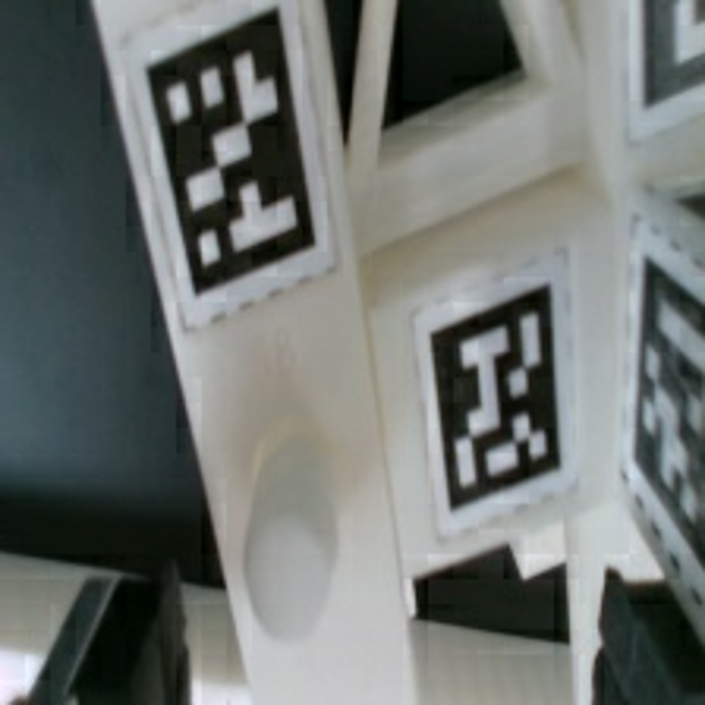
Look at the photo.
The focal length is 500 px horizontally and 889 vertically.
### What's the spatial distance between the spot at x=498, y=265 and the spot at x=457, y=45, in millimetres? Number only.
58

### Find the difference in distance from the camera, the spot at x=457, y=45 versus the spot at x=498, y=265. Measure in millimetres. Number only.
37

### What's the camera depth reading for the spot at x=316, y=322, in millimetres? Number only.
120

### The spot at x=401, y=149 — depth, in millimetres? Number only.
139

### the depth at the spot at x=439, y=171, in millimetres? Number only.
137

### Let me check the distance from the spot at x=369, y=218 to the spot at x=316, y=322. Measure in millimetres. Number only.
30

